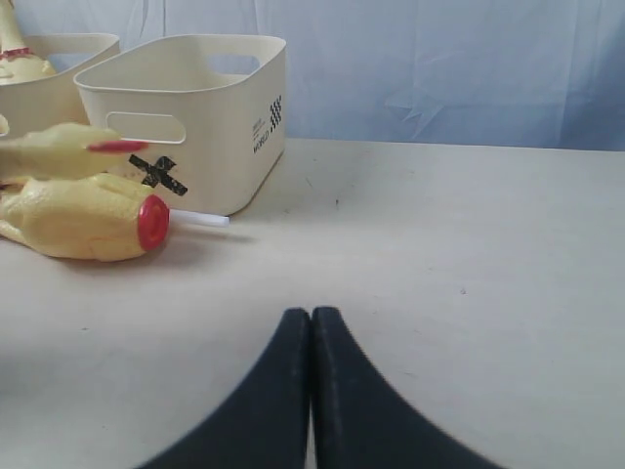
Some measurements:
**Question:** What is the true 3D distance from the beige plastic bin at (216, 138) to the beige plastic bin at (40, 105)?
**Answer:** Around 185 mm.

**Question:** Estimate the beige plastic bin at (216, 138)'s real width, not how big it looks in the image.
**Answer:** Around 218 mm.

